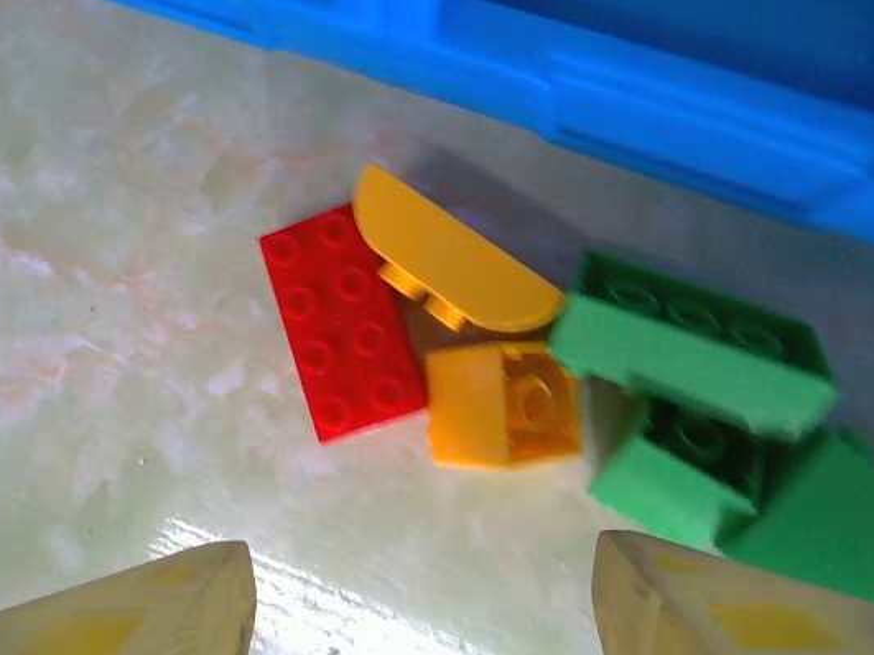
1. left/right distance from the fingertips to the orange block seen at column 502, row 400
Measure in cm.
right 2.1 centimetres
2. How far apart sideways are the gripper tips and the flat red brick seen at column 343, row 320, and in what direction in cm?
left 2.1 centimetres
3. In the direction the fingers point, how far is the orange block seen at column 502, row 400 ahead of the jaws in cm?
6.8 centimetres
